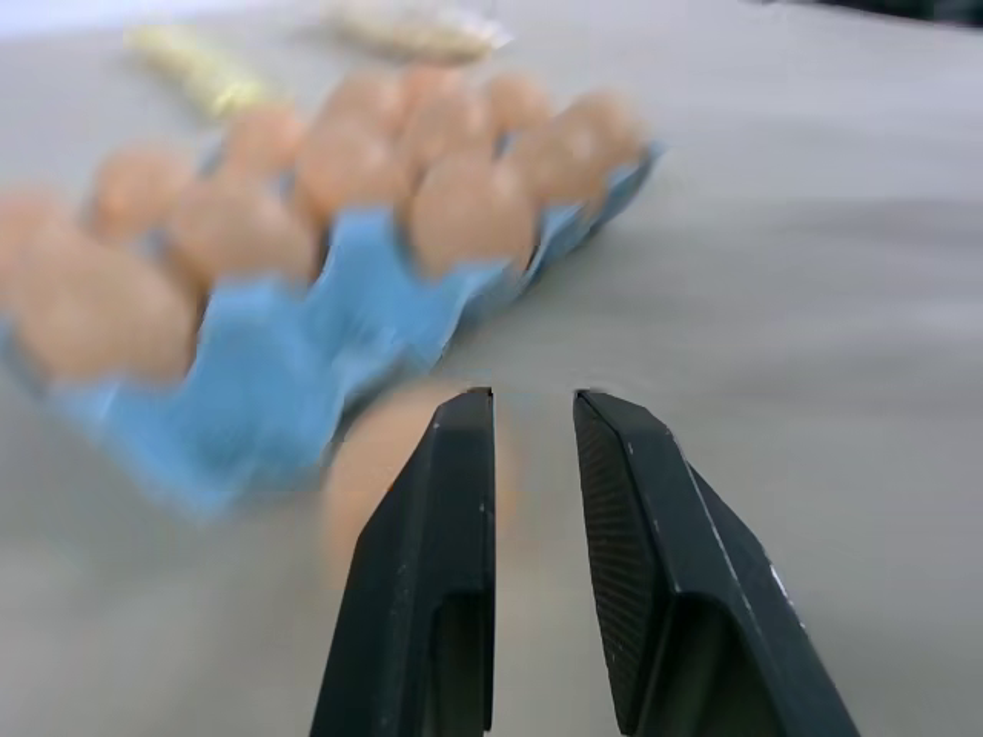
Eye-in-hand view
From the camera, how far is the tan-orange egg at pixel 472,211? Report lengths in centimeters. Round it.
18 cm or so.
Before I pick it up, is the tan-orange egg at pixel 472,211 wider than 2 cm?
yep
